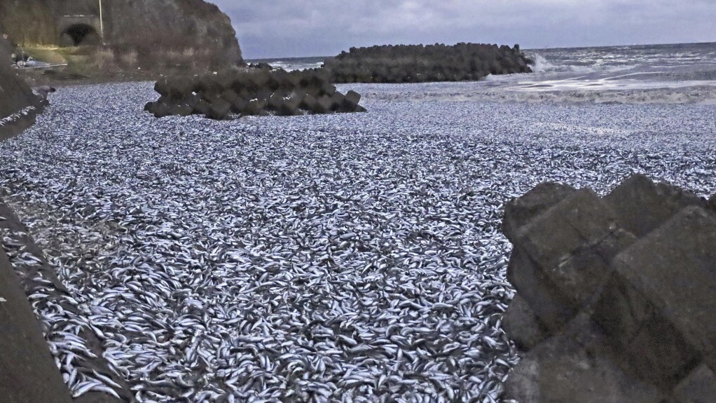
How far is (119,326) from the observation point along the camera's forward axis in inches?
122

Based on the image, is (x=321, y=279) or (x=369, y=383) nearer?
(x=369, y=383)

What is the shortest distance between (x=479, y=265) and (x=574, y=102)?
632 inches

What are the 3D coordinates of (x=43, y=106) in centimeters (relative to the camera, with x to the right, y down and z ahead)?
(-651, -196, 1314)

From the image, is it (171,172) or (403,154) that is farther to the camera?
(403,154)

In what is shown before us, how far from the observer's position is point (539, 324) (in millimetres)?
2763

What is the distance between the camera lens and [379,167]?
6772 millimetres

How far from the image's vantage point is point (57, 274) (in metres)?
3.54

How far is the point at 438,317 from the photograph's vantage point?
3221 millimetres

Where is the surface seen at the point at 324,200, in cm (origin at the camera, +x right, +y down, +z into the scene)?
(-28, -1, 530)

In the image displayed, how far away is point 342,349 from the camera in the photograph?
9.84ft

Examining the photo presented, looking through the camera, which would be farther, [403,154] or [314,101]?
[314,101]

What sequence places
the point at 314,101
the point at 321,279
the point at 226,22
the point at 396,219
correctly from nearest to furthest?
the point at 321,279, the point at 396,219, the point at 314,101, the point at 226,22

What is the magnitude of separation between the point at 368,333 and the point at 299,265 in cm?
93

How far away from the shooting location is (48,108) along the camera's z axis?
1369 cm

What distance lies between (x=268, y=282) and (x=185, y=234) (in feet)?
3.26

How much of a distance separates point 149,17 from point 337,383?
53.7 m

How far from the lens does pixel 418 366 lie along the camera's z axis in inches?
110

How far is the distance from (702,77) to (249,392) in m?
28.0

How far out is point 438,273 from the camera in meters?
3.73

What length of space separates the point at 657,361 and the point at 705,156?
661cm

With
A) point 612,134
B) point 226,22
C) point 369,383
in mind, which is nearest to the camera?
point 369,383

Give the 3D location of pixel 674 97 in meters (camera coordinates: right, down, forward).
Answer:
(9.20, -3.04, 18.08)
